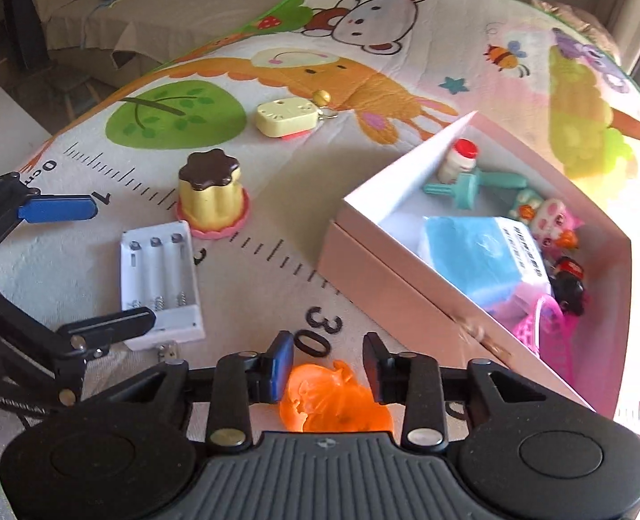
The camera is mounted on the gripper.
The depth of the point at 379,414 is 15.1 centimeters.
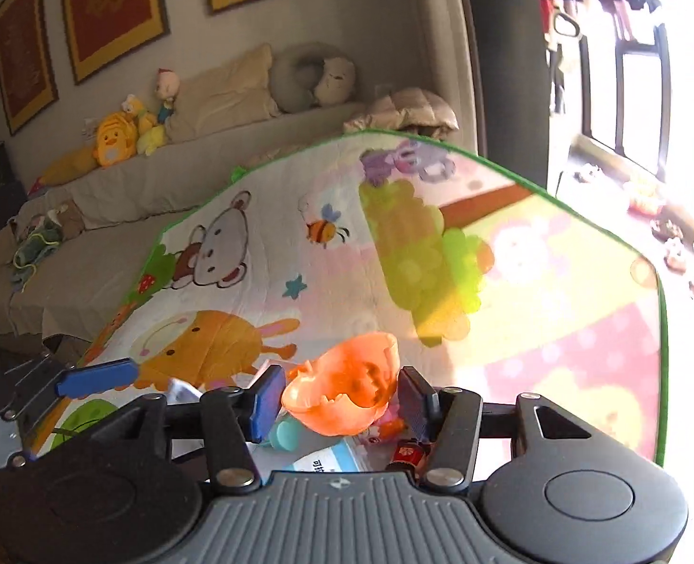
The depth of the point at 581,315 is 33.2 centimeters.
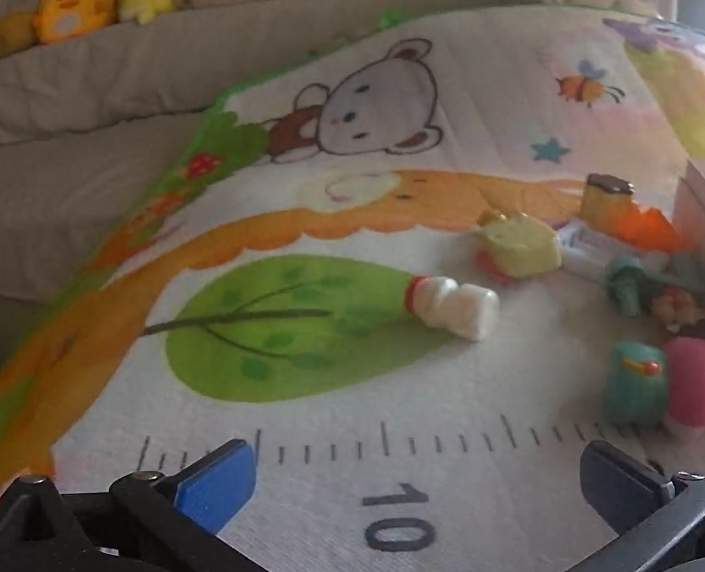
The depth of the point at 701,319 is 21.5 centimeters.
